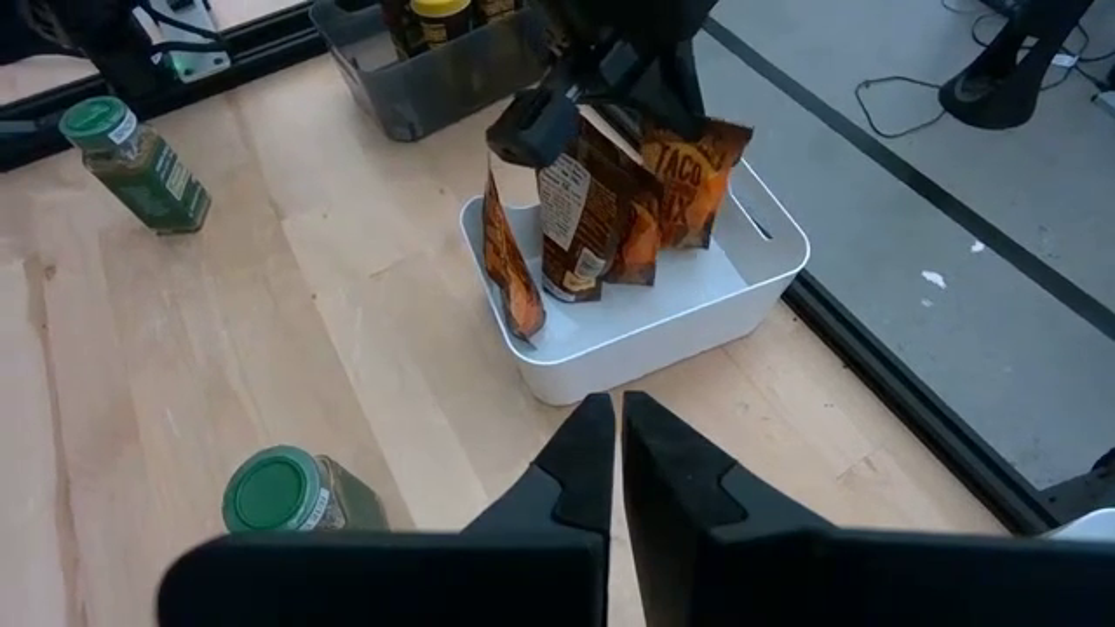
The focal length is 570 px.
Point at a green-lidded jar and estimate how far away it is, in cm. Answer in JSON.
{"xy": [129, 157], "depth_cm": 41.4}
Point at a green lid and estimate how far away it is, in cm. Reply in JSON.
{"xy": [272, 488], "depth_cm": 25.6}
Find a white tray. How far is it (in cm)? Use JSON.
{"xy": [687, 321], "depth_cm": 34.8}
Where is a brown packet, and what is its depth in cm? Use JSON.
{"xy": [690, 166], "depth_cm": 36.5}
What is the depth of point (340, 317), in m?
0.430
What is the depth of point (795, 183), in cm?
161.5
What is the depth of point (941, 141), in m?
1.675
